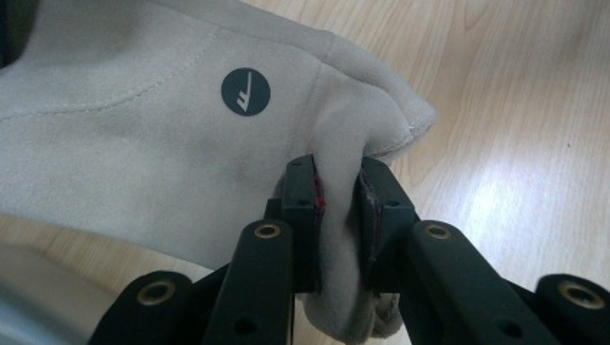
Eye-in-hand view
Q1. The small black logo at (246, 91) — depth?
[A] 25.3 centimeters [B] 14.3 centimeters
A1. [B]

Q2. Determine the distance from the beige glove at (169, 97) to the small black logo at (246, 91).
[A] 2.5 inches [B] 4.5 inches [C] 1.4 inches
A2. [C]

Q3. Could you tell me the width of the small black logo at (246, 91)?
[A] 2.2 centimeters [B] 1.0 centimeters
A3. [A]

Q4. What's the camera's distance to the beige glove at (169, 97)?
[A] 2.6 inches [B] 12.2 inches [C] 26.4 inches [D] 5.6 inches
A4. [D]

